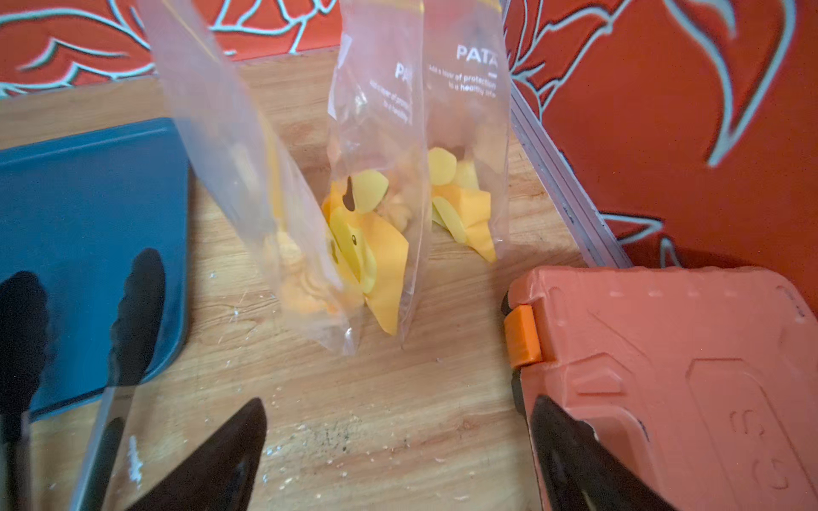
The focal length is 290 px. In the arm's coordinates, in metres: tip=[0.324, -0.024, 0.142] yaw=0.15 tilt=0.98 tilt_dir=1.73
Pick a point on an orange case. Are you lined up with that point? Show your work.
Orange case: pixel (686, 375)
Spot straight below the gripper: (402, 418)
Gap right in the image: about 0.167 m
Gap up in the image: about 0.021 m
Image right, in the arm's axes = (cos(yaw), sin(yaw)) = (cos(0.15), sin(0.15)) = (0.989, 0.149)
Image up, in the arm's axes = (-sin(yaw), cos(yaw)) = (-0.149, 0.989)
Move = gap right * image right + gap up * image up = 0.167 * (0.989, 0.149) + 0.021 * (-0.149, 0.989) = (0.162, 0.046) m
New position = tip + move = (0.324, -0.024) + (0.162, 0.046) = (0.486, 0.022) m
Length of the move = sqrt(0.162^2 + 0.046^2) = 0.168 m
Lined up (within 0.02 m)? 0.168 >= 0.02, so no
